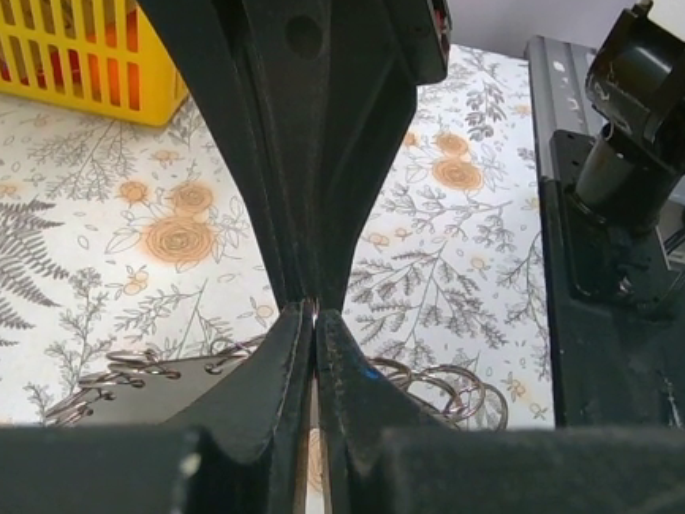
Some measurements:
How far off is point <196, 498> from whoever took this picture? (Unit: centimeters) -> It's 3.3 cm away.
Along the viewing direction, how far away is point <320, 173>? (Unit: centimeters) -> Point <320, 173> sits about 14.9 cm away.
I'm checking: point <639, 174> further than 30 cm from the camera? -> Yes
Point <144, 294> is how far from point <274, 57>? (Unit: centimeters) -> About 24.7 cm, straight-line.
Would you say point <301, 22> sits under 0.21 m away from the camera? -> Yes
